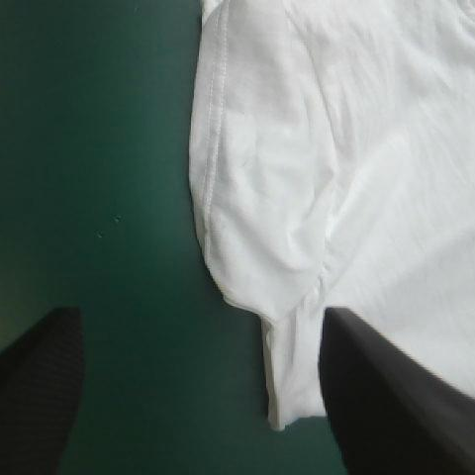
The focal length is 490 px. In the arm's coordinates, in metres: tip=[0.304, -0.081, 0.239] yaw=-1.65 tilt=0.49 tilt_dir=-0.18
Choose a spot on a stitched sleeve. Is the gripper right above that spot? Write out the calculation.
Stitched sleeve: at (269, 218)
Going straight down, the gripper lands at: (190, 303)
Offset right in the image ~ 0.043 m
Offset up in the image ~ 0.047 m
Image right, in the arm's axes = (cos(yaw), sin(yaw)) = (cos(-1.65), sin(-1.65)) = (-0.079, -0.997)
Image up, in the arm's axes = (-sin(yaw), cos(yaw)) = (0.997, -0.079)
Move = offset right * image right + offset up * image up = 0.043 * (-0.079, -0.997) + 0.047 * (0.997, -0.079) = (0.043, -0.047) m
Target = tip + move = (0.304, -0.081) + (0.043, -0.047) = (0.347, -0.128) m
Length of the move = sqrt(0.043**2 + (-0.047)**2) = 0.064 m
Lined up (within 0.02 m)? 0.064 >= 0.02, so no
